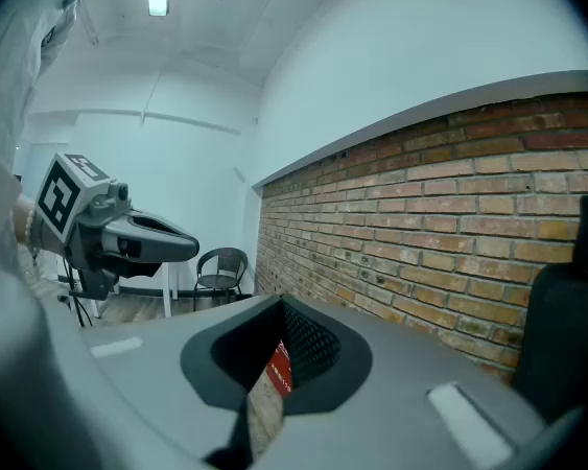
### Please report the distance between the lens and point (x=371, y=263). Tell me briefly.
From the lens, point (x=371, y=263) is about 24.9 inches away.

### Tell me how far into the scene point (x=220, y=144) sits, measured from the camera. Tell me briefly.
From the lens, point (x=220, y=144) is about 62.2 inches away.

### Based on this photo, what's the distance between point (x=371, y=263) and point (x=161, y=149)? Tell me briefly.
From point (x=371, y=263) to point (x=161, y=149) it is 84.9 inches.

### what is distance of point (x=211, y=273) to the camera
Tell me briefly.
From where the picture was taken, point (x=211, y=273) is about 66.3 inches away.

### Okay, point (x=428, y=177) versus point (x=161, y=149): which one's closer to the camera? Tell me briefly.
Between point (x=428, y=177) and point (x=161, y=149), the one that comes first in depth is point (x=428, y=177).

